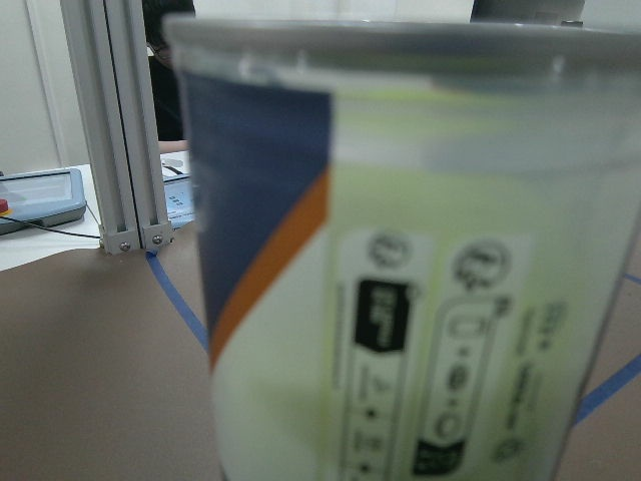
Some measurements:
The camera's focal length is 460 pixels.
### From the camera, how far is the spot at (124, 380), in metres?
0.322

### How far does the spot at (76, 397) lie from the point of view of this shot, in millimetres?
306

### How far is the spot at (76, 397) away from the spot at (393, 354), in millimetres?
253

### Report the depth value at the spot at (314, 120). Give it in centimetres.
14.7

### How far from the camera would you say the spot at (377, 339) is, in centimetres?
14.6

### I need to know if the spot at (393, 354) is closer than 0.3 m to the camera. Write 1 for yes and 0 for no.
1

